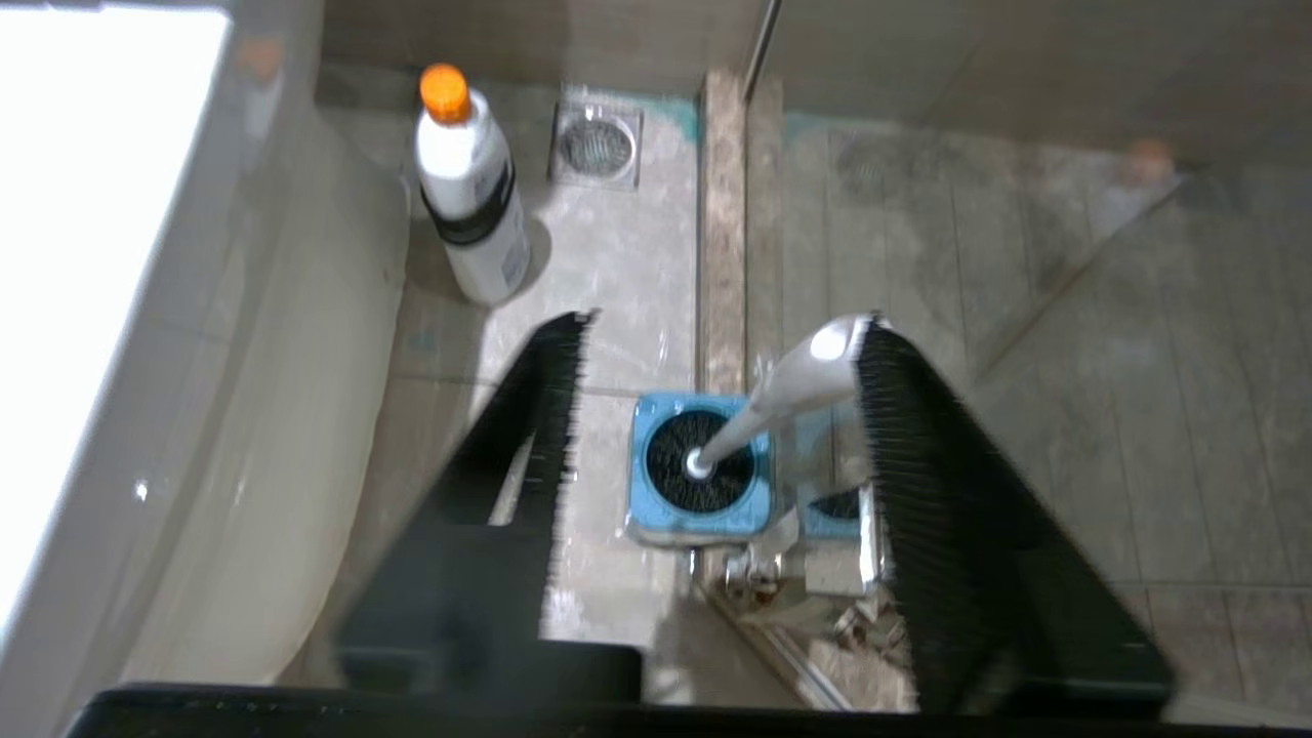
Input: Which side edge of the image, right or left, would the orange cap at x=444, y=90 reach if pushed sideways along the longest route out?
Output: right
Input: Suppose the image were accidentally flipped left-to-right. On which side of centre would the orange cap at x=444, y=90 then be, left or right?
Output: right
